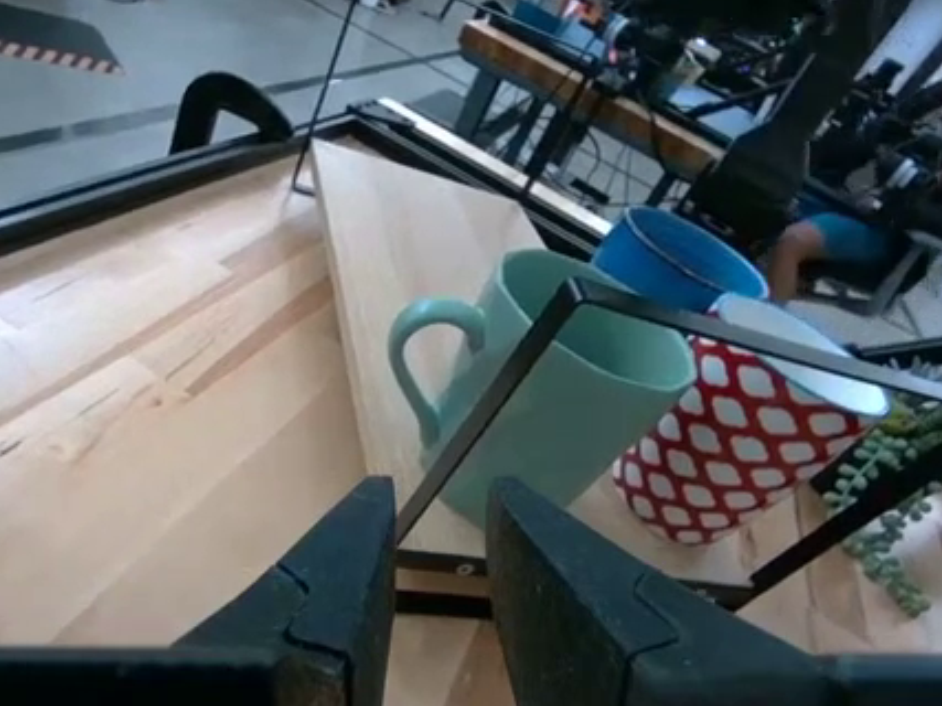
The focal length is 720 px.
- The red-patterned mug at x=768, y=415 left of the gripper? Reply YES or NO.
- NO
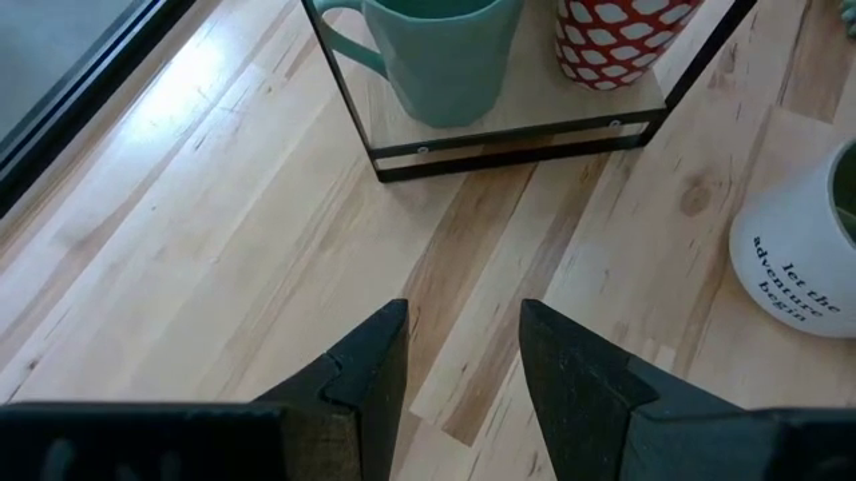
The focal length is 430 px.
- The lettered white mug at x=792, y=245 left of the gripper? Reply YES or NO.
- NO
